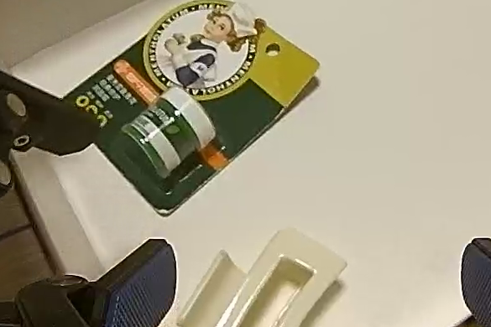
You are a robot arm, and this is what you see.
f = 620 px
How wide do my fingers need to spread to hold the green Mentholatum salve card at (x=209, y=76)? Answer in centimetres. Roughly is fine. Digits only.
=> 11
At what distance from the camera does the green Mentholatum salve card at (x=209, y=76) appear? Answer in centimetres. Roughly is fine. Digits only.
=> 31
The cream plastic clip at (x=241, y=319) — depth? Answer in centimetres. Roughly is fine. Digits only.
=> 23
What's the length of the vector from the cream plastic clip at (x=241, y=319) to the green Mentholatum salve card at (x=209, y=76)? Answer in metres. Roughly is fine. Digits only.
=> 0.13
